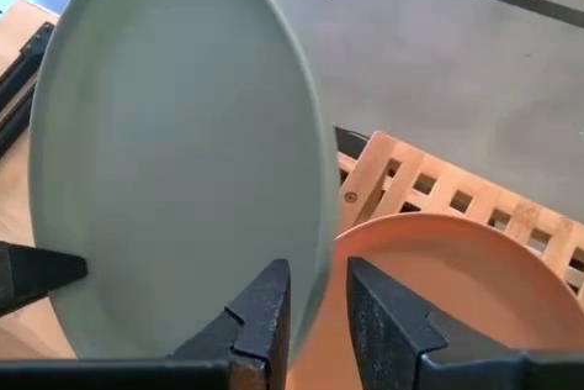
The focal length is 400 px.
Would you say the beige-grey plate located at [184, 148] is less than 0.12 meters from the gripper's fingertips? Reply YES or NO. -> YES
